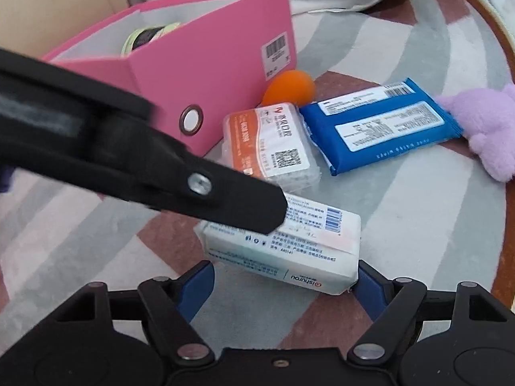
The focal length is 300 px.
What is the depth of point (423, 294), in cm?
8.1
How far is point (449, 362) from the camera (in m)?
0.047
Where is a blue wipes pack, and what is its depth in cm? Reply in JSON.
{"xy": [368, 126], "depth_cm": 22.3}
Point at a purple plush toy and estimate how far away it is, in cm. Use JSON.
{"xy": [490, 118], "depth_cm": 19.3}
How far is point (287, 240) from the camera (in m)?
0.127
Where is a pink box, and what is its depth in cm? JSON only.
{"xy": [214, 66], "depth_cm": 22.0}
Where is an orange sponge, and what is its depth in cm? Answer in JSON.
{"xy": [294, 86], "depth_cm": 25.3}
